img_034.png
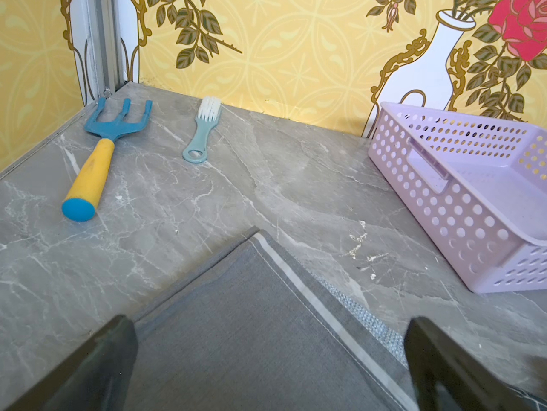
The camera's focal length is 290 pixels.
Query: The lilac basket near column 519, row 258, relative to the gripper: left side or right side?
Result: right
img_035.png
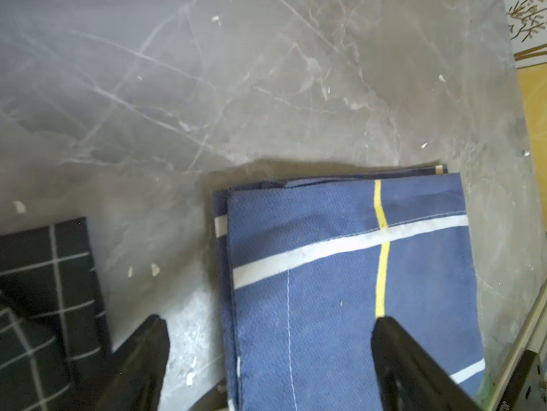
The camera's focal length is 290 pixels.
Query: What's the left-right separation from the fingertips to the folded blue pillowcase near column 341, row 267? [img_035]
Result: 1.7 inches to the right
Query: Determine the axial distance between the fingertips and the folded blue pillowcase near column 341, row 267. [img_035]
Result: about 2.3 inches
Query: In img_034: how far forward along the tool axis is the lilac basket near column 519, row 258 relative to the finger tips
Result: about 4.9 inches
